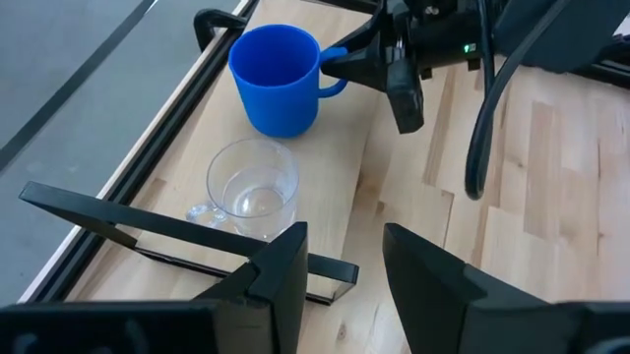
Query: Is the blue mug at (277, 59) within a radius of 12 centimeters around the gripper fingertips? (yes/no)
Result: No
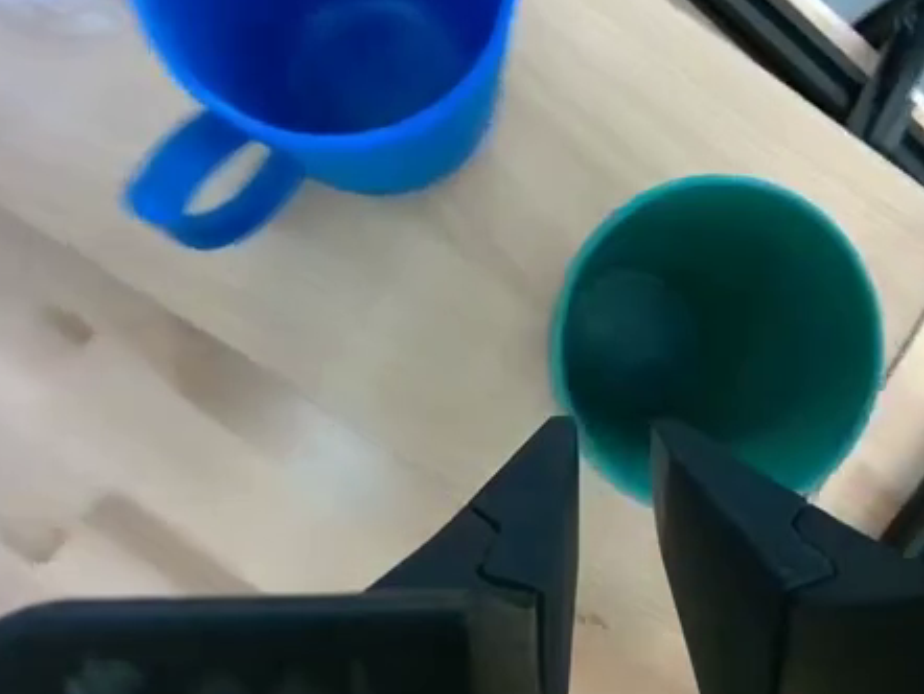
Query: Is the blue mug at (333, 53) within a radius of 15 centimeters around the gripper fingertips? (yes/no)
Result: No
